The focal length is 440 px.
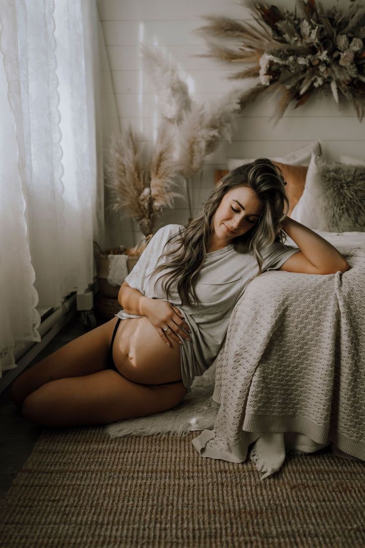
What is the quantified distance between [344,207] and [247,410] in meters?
1.46

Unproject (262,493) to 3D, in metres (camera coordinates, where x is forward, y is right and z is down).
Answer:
(1.26, 0.23, 0.63)

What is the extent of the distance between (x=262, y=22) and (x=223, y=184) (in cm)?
207

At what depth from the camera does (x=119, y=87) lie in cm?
319

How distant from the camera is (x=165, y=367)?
153cm

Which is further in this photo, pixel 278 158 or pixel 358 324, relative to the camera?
pixel 278 158

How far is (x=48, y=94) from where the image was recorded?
6.23ft

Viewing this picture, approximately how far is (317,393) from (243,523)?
444 millimetres

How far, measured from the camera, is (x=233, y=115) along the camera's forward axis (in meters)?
3.03

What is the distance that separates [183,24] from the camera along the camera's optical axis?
3.07 metres

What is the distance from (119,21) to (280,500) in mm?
3118

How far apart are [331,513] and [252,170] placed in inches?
41.2

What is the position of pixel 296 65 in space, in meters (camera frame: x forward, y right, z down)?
(2.98, 0.77, -1.42)

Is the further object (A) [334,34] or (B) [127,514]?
(A) [334,34]

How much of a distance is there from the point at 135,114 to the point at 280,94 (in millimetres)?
1056

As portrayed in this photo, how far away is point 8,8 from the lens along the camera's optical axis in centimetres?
141

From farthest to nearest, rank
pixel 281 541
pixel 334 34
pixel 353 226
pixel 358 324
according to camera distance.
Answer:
pixel 334 34
pixel 353 226
pixel 358 324
pixel 281 541

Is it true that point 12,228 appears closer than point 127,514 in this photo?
No

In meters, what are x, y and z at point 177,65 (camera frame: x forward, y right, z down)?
(3.13, -0.04, -1.49)

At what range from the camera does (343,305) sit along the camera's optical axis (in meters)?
1.33

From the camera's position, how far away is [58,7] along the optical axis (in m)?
2.21

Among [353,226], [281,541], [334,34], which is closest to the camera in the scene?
[281,541]

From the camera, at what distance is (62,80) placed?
2.30 m
